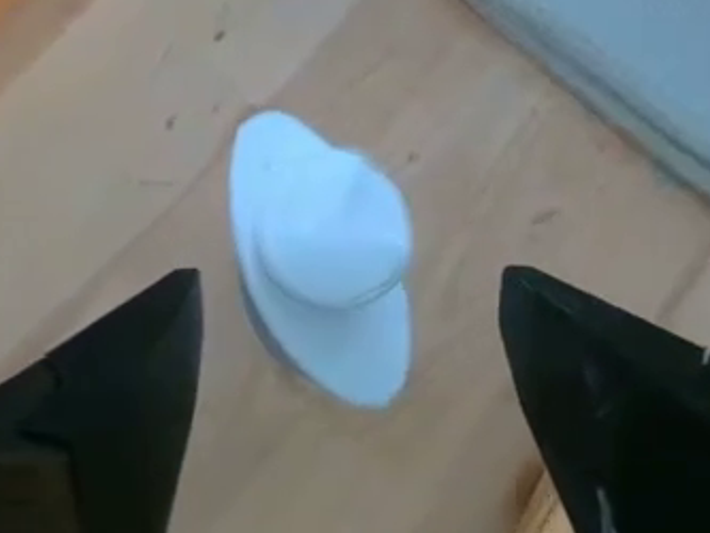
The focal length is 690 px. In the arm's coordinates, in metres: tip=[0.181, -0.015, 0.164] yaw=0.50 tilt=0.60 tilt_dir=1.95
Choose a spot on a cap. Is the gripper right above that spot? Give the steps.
Cap: at (323, 237)
Spot straight below the gripper: (341, 291)
Error right in the image ≈ -0.003 m
Error up in the image ≈ 0.009 m
Image right, in the arm's axes = (cos(yaw), sin(yaw)) = (cos(0.50), sin(0.50)) = (0.878, 0.479)
Image up, in the arm's axes = (-sin(yaw), cos(yaw)) = (-0.479, 0.878)
Move = error right * image right + error up * image up = -0.003 * (0.878, 0.479) + 0.009 * (-0.479, 0.878) = (-0.007, 0.006) m
Goal = tip + move = (0.181, -0.015) + (-0.007, 0.006) = (0.174, -0.009) m
Distance to move = sqrt((-0.007)^2 + 0.006^2) = 0.009 m
Lined up (within 0.02 m)? 0.009 < 0.02, so yes
